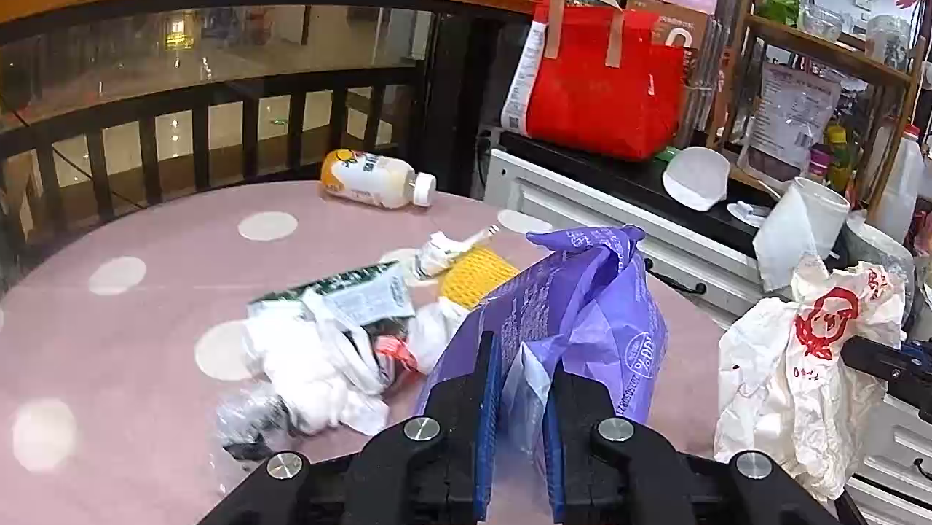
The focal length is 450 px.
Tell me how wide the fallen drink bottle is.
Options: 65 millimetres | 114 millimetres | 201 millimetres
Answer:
65 millimetres
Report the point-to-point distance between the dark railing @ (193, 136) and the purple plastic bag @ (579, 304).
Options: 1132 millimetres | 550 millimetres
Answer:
1132 millimetres
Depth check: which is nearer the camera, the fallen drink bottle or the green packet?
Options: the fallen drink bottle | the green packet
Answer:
the green packet
